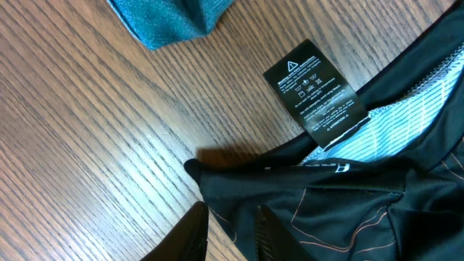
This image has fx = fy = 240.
Would a 3 centimeters advance of the TCP along its approach vector fall short of the cloth seen at [163, 22]? Answer yes or no.
=> yes
Would a 7.3 centimeters advance of the TCP along its approach vector fall short of the dark garment seen at [378, 211]? Answer yes or no.
=> no
what correction lines the end effector up with the cloth seen at [163, 22]? horizontal and vertical
[cm] Reply in plain English.
=> 3.1 centimeters to the left and 7.0 centimeters up, then it's aligned.
Can you confirm the jaws are lined up with the dark garment seen at [378, 211] to within 4 centimeters? Answer yes or no.
=> no
